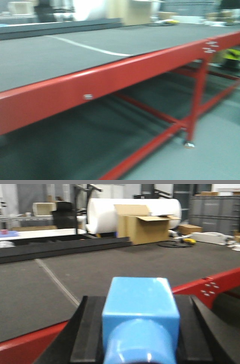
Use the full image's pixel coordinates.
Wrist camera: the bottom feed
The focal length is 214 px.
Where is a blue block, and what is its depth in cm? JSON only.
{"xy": [140, 294], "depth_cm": 9.6}
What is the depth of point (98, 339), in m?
0.083
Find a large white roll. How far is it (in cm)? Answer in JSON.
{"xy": [102, 214], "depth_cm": 197.1}
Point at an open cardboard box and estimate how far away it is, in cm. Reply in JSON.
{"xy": [142, 227], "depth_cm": 179.4}
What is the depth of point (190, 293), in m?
0.982
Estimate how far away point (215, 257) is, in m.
1.466
